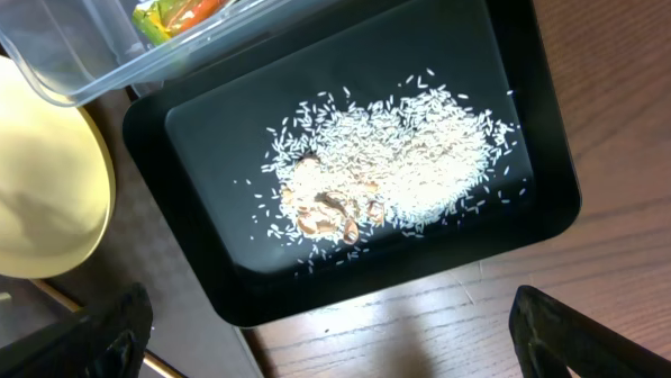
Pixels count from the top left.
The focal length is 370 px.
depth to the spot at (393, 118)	26.4 cm
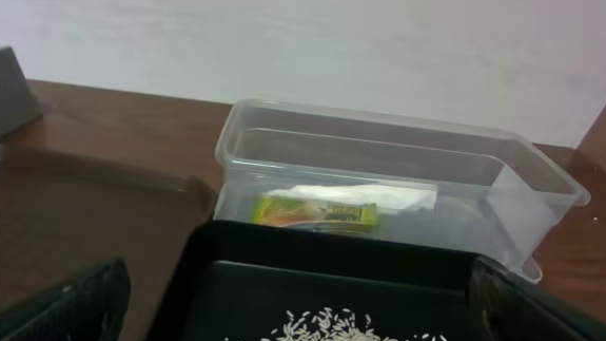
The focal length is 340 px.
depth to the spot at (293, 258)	30.5 cm
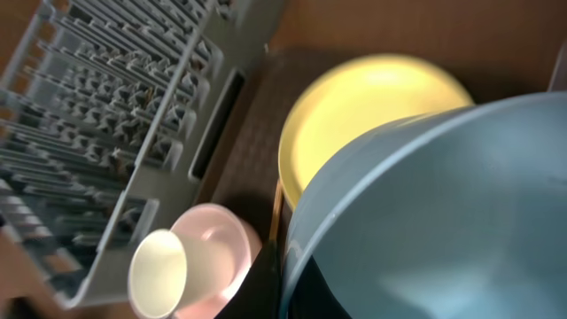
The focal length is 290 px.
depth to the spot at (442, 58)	28.2 cm
